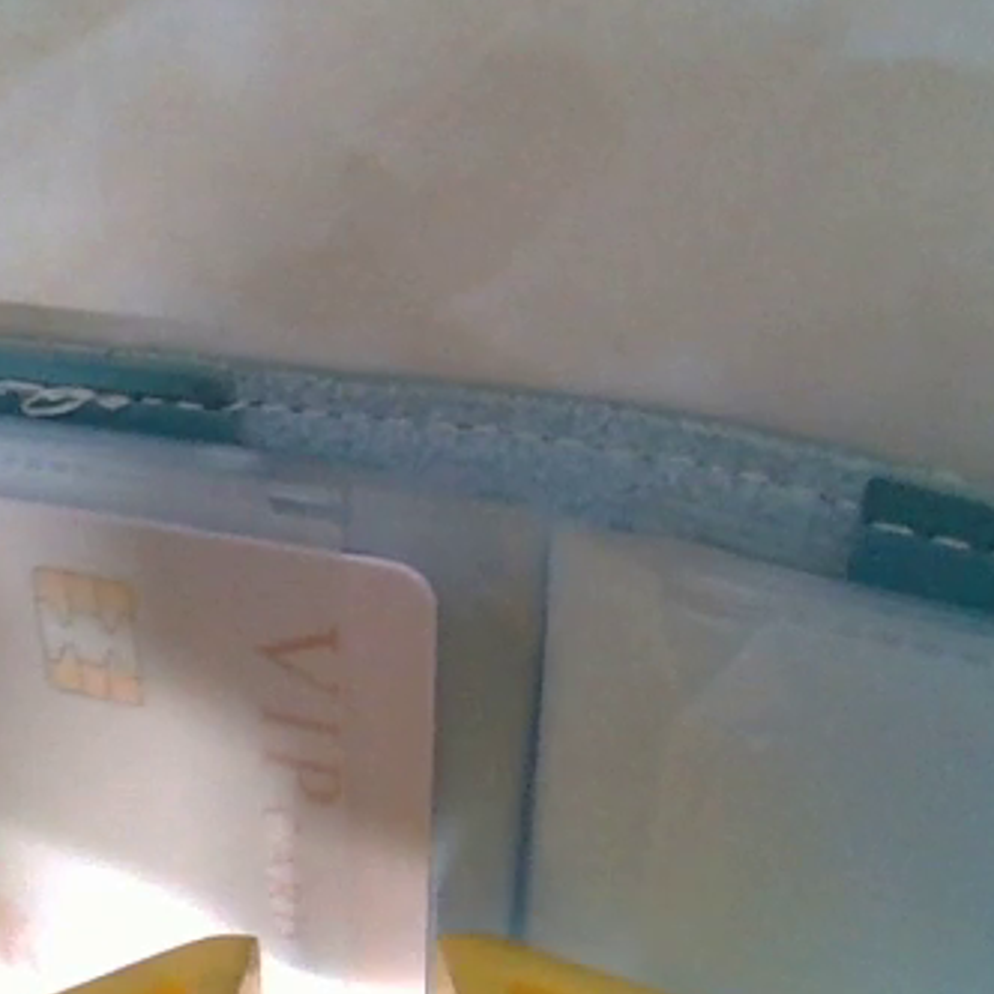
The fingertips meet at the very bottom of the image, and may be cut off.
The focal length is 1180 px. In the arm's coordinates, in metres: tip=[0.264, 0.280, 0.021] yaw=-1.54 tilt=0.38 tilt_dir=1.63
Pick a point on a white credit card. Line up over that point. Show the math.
White credit card: at (145, 741)
Where the gripper would land: (363, 964)
Offset right in the image ~ -0.018 m
Offset up in the image ~ 0.018 m
Image right, in the arm's axes = (cos(yaw), sin(yaw)) = (cos(-1.54), sin(-1.54)) = (0.031, -1.000)
Image up, in the arm's axes = (-sin(yaw), cos(yaw)) = (1.000, 0.031)
Move = offset right * image right + offset up * image up = -0.018 * (0.031, -1.000) + 0.018 * (1.000, 0.031) = (0.017, 0.019) m
New position = tip + move = (0.264, 0.280) + (0.017, 0.019) = (0.281, 0.299) m
Length of the move = sqrt(0.017**2 + 0.019**2) = 0.025 m
Lined up to begin with (within 0.02 m)? 0.025 >= 0.02, so no
